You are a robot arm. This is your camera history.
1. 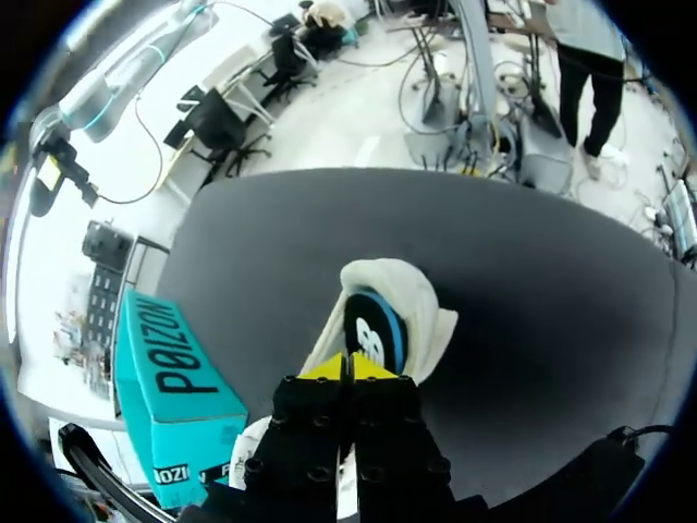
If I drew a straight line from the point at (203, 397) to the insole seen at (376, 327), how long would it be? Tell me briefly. Just about 28.9 centimeters.
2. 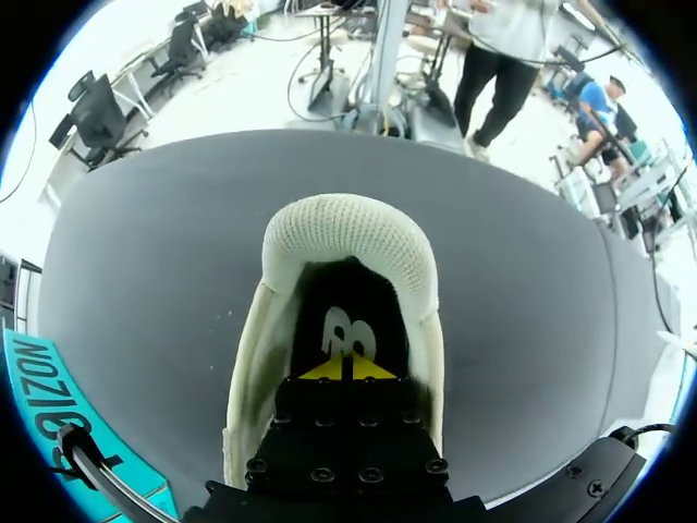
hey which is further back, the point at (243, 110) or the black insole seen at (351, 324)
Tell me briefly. The point at (243, 110) sits farther back.
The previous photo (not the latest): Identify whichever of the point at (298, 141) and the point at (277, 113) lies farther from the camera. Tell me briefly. The point at (277, 113) is the more distant one.
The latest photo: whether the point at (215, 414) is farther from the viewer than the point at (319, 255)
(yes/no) Yes.
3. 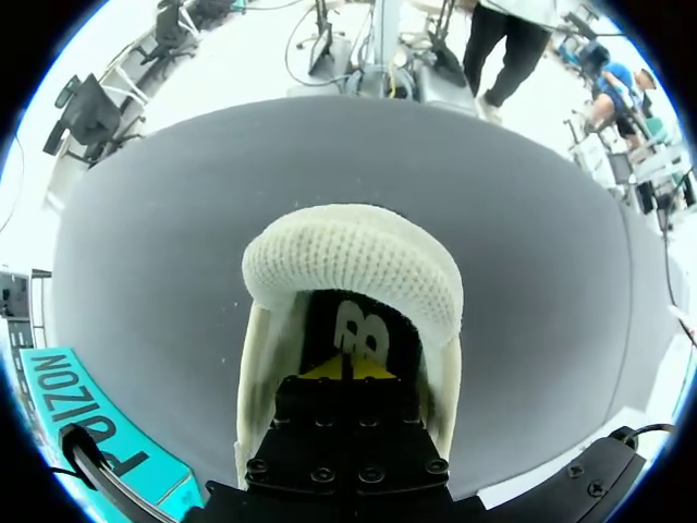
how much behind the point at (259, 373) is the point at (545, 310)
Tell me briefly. Roughly 6.1 centimeters farther from the camera.
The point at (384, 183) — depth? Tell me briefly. 15.8 centimeters, roughly.
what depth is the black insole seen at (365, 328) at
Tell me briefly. Roughly 11.6 centimeters from the viewpoint.
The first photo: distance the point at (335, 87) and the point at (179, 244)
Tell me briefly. Around 245.7 centimeters.
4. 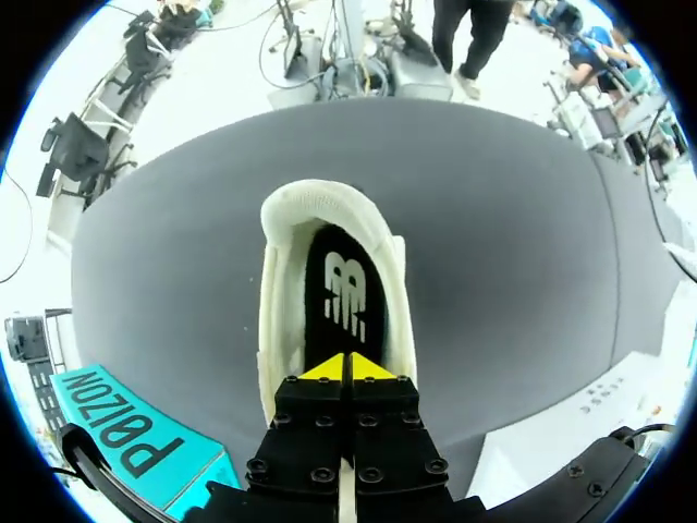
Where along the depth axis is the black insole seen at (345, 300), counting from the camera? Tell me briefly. The depth is 15.1 centimeters.
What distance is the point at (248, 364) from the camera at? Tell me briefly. Approximately 19.6 centimeters.
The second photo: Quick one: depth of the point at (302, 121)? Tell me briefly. I'd say 76.7 centimeters.
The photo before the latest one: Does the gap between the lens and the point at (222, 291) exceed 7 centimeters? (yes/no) Yes.
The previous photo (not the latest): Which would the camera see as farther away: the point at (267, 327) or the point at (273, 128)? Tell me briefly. The point at (273, 128) is the more distant one.
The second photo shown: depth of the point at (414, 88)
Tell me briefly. It's 82.4 centimeters away.
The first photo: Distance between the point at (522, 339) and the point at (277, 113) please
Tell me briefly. About 320.5 centimeters.
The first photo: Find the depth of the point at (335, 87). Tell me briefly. About 201.1 centimeters.
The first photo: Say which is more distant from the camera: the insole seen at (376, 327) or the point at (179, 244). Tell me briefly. The point at (179, 244), by depth.
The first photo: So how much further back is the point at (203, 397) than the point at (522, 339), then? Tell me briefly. By about 7.6 centimeters.
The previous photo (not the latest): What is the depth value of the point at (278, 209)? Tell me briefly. Roughly 15.9 centimeters.
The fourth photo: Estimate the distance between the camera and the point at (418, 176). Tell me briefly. Depth: 19.3 centimeters.
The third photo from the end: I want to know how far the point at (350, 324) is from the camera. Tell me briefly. Somewhere near 12.1 centimeters.
